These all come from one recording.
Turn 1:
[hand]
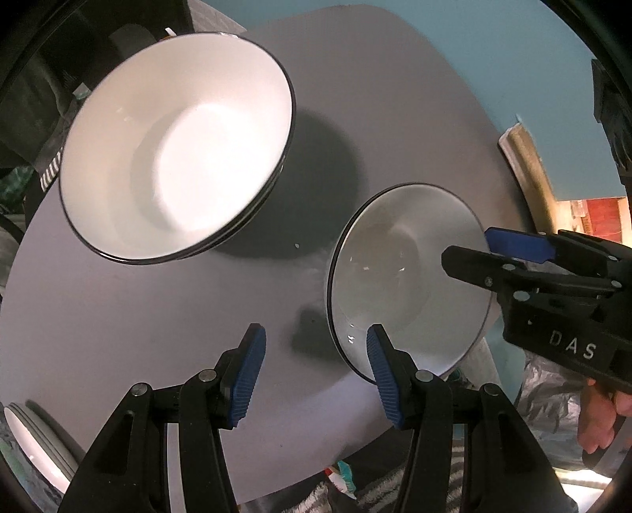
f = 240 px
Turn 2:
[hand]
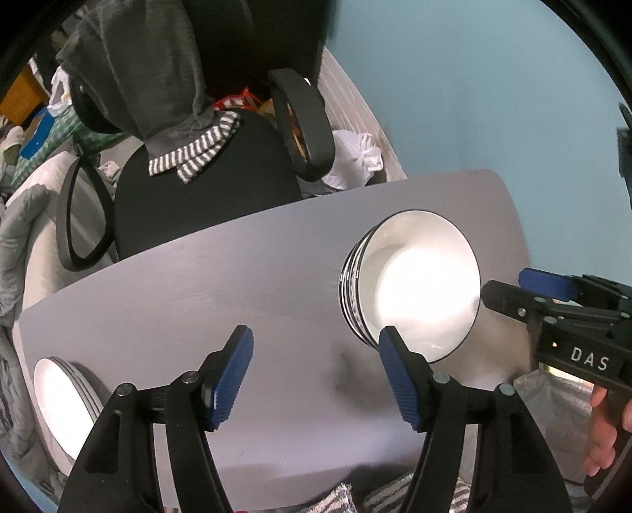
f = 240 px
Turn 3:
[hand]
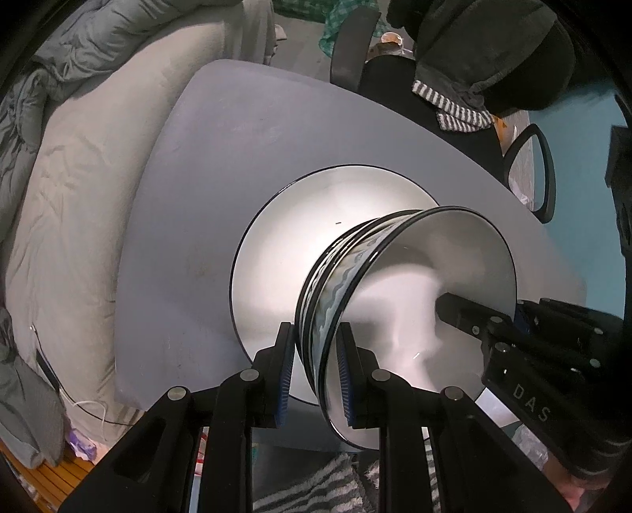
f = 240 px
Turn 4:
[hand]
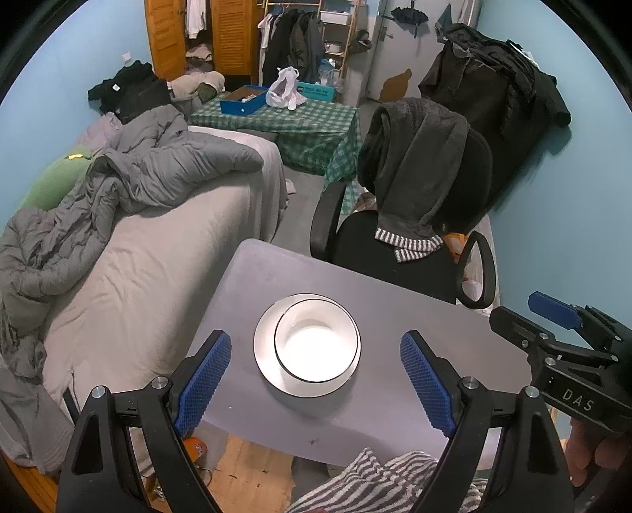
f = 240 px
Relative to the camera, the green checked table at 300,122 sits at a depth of 122.6cm.
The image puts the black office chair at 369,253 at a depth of 76.0cm.
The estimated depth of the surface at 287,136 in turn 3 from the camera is 14.7cm.
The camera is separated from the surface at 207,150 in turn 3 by 13.5cm.
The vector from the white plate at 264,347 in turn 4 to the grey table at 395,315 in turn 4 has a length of 25.2cm.
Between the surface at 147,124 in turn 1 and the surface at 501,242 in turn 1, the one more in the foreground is the surface at 147,124 in turn 1.
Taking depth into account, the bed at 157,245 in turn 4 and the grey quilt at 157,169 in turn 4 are 29.0cm apart.
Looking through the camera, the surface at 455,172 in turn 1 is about 17.3cm away.
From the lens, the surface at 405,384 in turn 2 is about 7.6cm away.
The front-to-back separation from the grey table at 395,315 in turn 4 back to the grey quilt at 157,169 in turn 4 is 26.0cm.
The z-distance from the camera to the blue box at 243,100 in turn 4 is 115.6cm.
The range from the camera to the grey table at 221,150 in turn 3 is 13.7cm.
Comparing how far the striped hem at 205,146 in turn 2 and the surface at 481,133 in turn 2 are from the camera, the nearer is the surface at 481,133 in turn 2.
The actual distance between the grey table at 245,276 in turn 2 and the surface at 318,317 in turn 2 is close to 8.4cm.
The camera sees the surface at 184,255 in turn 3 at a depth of 13.9cm.
